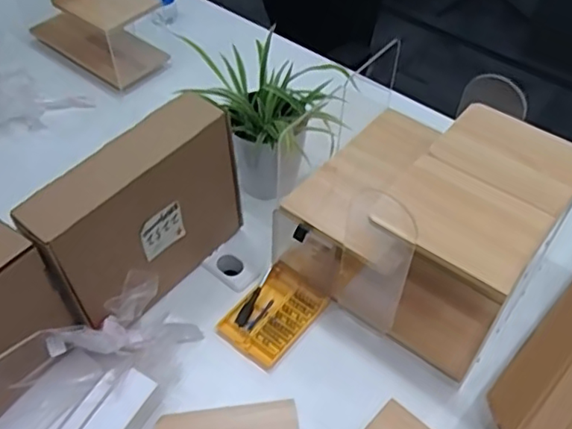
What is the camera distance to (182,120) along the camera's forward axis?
813 mm

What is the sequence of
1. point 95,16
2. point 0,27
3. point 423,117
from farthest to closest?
point 0,27
point 95,16
point 423,117

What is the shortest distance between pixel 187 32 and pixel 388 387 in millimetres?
1049

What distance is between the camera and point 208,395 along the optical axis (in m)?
0.857

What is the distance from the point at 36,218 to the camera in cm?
72.0

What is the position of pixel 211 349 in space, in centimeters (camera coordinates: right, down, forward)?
(-11.5, 20.8, 90.1)

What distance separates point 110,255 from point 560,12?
218.6 centimetres

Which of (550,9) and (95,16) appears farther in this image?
(550,9)

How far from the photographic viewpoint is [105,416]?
2.561ft

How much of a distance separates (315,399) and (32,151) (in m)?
0.811

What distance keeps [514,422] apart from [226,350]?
423 millimetres

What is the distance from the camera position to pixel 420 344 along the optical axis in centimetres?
88.8

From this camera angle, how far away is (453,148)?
840 mm

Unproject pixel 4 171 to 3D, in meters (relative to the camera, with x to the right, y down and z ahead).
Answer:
(-0.592, -0.091, 1.224)

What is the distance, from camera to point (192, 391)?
2.826 feet

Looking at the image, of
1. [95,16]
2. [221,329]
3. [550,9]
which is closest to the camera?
[221,329]

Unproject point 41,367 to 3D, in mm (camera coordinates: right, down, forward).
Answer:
(-328, 205, 777)

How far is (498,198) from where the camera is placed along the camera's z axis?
837mm

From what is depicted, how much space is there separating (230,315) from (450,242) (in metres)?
0.358

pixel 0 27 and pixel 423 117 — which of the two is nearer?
pixel 423 117

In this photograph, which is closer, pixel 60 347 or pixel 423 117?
pixel 60 347

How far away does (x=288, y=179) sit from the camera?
1.057 metres

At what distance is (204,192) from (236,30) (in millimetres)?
813
